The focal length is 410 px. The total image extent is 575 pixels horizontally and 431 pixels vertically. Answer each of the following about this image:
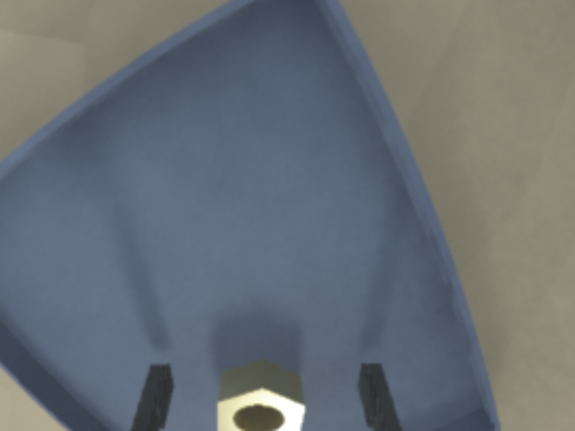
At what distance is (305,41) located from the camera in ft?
0.357

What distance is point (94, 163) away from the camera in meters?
0.120

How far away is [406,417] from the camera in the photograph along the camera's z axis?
0.577 feet

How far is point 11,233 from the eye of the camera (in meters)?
0.128

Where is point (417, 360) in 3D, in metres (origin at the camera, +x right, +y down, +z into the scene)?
(0.054, 0.060, 0.160)

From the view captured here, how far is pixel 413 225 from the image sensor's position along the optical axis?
0.439ft

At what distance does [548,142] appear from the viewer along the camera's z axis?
127mm

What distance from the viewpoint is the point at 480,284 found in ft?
0.491

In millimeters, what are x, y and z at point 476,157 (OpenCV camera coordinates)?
(64, -19, 128)

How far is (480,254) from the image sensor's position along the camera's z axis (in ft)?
0.473
